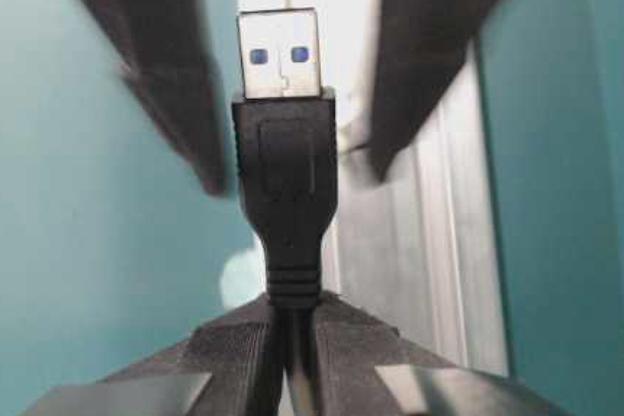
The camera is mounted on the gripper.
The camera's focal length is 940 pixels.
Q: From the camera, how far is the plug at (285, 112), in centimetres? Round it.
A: ~14 centimetres
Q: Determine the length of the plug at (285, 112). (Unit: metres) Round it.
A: ~0.05 metres
